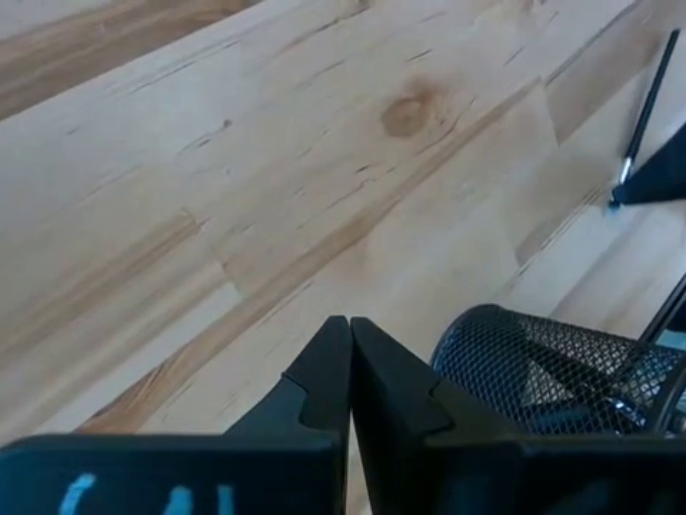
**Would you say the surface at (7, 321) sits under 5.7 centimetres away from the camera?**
no

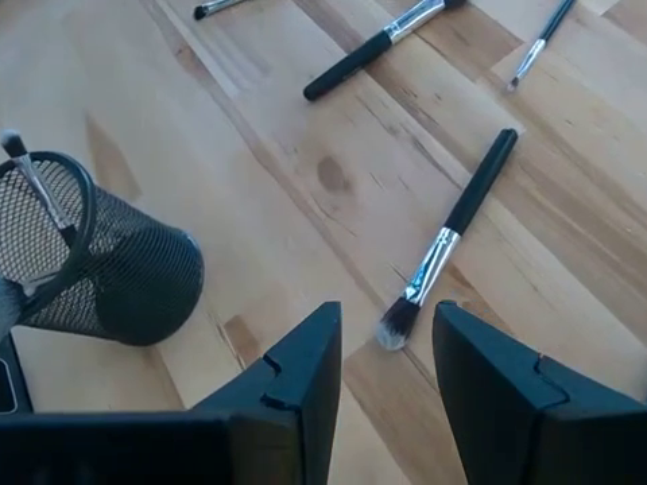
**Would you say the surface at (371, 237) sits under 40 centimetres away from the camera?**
yes

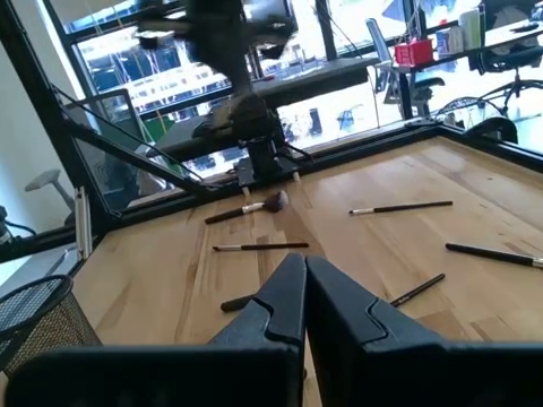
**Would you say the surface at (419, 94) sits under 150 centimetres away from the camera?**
no

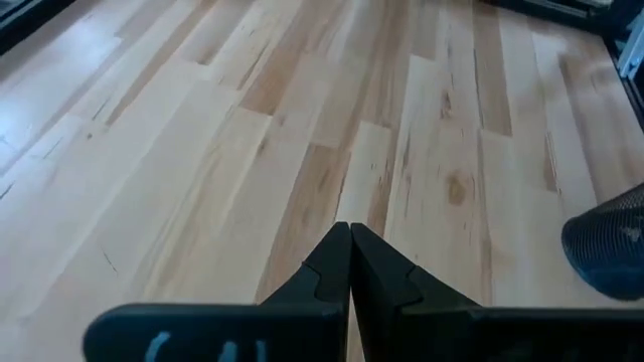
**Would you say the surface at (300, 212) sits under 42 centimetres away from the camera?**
yes

